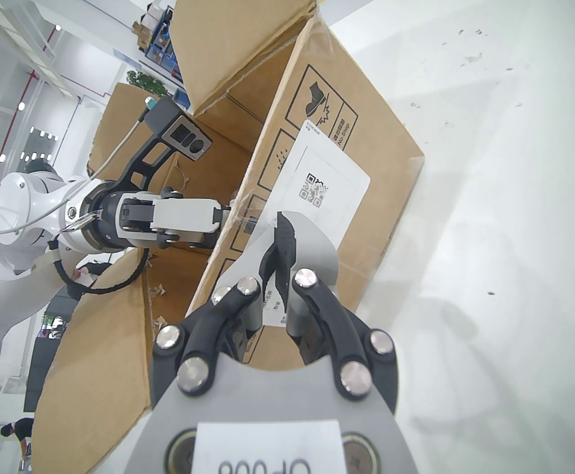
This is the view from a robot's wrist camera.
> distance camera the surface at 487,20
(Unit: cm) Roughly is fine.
18cm
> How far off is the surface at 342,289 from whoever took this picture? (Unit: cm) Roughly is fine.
18cm
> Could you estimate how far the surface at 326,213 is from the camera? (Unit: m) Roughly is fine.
0.15m
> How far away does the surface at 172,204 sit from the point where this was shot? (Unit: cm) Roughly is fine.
14cm
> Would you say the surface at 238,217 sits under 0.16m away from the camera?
yes
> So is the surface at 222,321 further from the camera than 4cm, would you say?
yes
